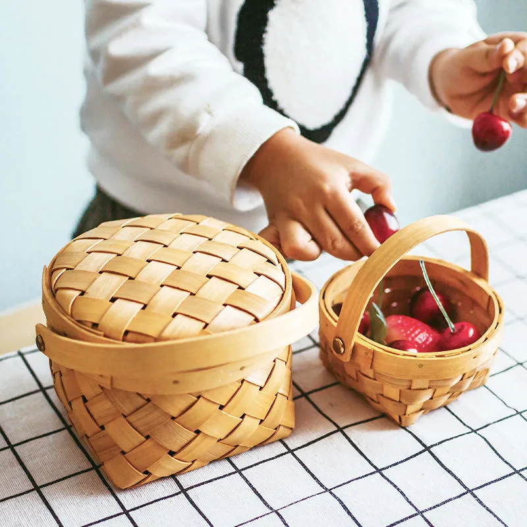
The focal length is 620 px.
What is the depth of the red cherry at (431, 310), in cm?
59.6
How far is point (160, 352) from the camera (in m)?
0.46
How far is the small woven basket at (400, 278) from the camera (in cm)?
51.7
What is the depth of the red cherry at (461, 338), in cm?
53.9
